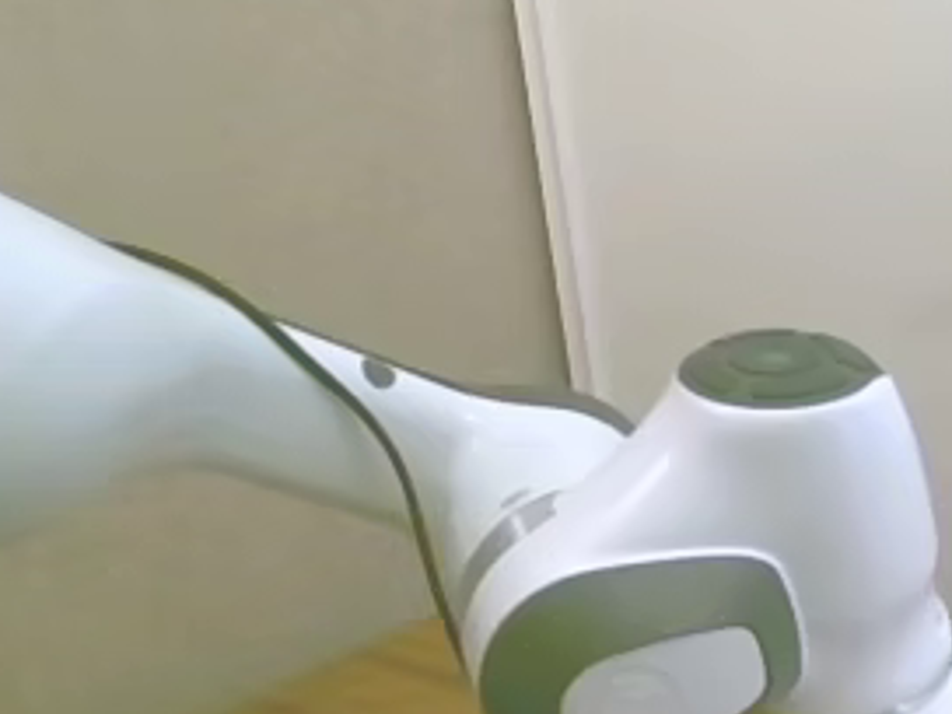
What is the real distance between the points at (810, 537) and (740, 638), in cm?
4.2
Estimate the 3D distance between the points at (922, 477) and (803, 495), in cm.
5.2
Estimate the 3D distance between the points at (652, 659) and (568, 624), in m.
0.030
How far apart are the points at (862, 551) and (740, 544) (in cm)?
4.3
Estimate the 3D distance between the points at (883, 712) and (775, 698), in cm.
5.3
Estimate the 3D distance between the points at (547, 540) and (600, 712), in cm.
6.0
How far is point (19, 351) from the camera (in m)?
0.366
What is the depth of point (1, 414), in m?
0.364
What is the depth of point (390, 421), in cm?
52.4
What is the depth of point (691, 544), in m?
0.457
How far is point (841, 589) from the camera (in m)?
0.472
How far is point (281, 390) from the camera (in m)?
0.498
